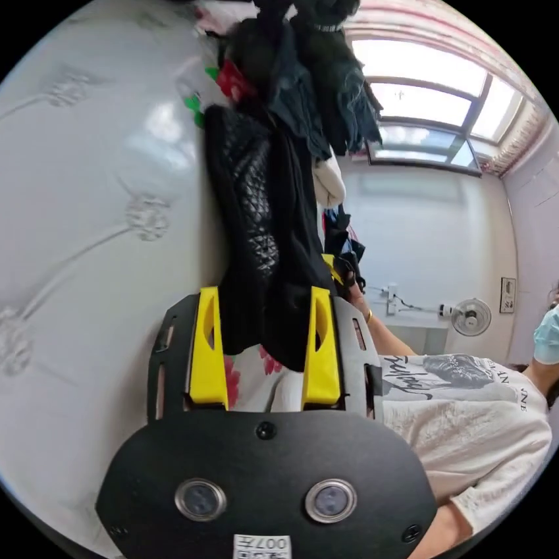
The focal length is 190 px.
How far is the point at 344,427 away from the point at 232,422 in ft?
0.115

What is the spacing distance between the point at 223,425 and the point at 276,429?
1.6 cm

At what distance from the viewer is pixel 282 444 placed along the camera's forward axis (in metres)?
0.040

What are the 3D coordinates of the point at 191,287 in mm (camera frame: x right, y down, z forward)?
(-57, 5, 112)

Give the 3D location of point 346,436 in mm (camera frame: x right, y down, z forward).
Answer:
(22, 48, 42)

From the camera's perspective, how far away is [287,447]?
0.130 ft

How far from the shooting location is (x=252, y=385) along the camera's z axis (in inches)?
7.05

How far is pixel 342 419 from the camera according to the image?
47 millimetres

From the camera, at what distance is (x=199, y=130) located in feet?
0.350

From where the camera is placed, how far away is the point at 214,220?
0.131 metres

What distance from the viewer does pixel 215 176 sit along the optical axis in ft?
0.395

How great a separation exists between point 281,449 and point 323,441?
1.3 centimetres

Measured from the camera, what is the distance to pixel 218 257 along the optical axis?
13.6 cm

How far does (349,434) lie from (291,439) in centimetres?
1.9

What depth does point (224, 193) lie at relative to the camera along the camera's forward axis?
123 millimetres

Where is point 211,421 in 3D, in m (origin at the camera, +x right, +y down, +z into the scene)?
(-0.021, 0.044, 0.044)
